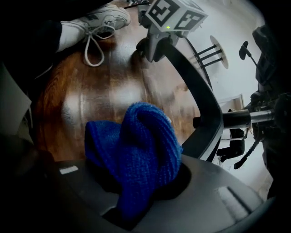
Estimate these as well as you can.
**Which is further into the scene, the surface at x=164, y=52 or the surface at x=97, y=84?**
the surface at x=164, y=52

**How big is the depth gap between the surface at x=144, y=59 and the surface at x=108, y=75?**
74mm

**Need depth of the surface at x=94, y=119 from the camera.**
125mm

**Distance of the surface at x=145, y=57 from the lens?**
223mm

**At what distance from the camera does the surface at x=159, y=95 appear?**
236mm

